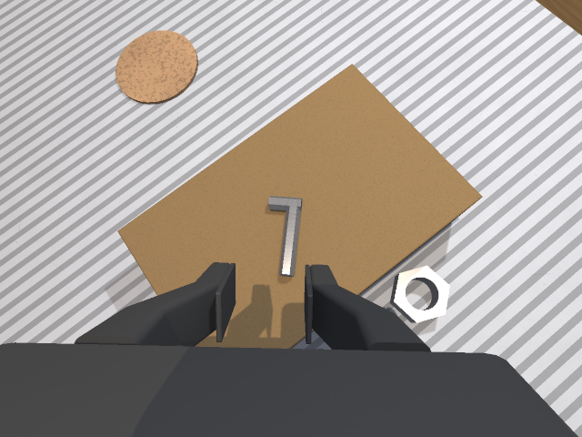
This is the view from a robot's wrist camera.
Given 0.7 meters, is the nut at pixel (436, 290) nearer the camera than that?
Yes.
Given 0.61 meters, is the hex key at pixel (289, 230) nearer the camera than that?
Yes.
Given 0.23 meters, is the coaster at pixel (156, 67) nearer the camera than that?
No.
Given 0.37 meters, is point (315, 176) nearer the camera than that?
Yes.
